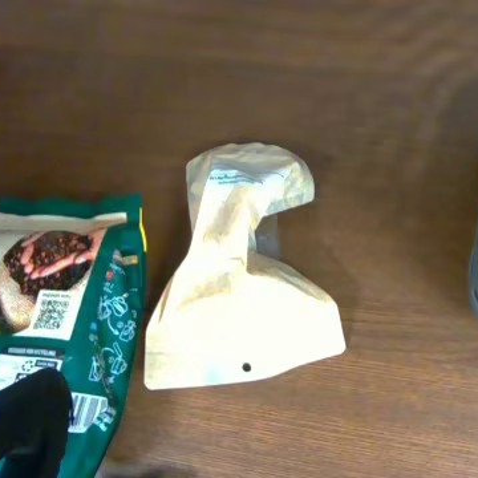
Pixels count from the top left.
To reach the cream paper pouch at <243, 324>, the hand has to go left.
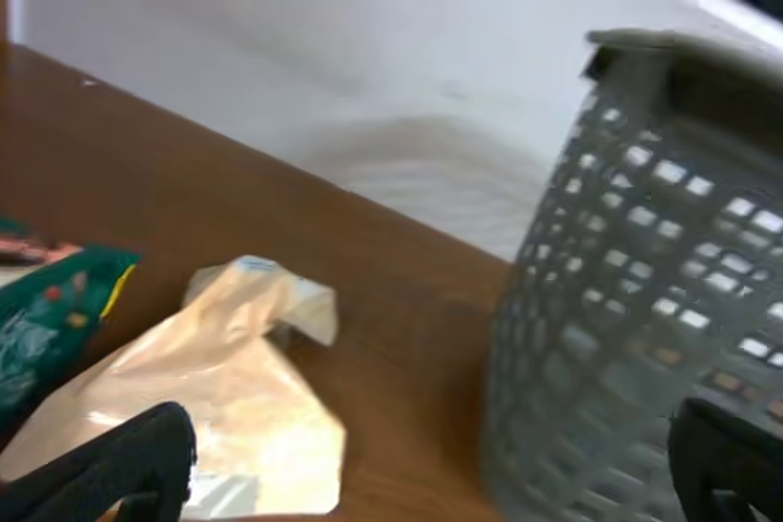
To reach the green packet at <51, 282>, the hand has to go left.
